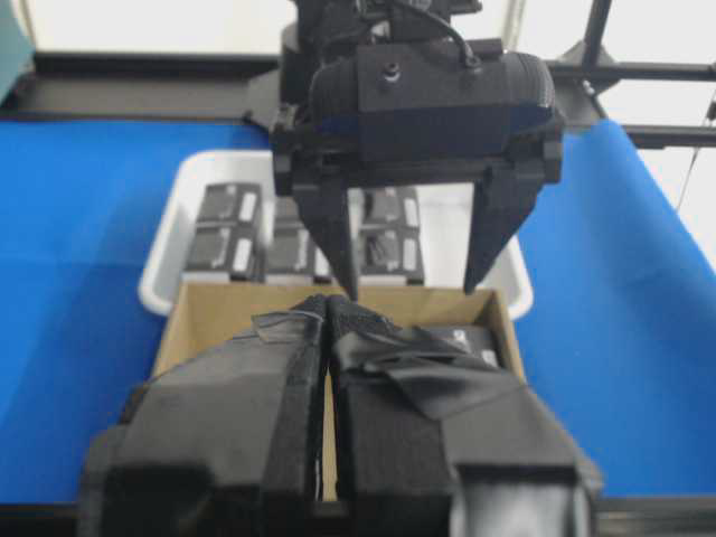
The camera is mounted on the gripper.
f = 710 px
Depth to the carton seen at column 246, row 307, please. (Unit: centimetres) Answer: 45.1
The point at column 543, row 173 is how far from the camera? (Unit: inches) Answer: 11.7
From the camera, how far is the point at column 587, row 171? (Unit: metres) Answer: 0.676
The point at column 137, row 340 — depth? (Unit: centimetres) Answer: 48.7
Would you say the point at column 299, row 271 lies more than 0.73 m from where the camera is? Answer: no
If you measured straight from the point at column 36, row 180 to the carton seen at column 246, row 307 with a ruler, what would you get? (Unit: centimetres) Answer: 29.3
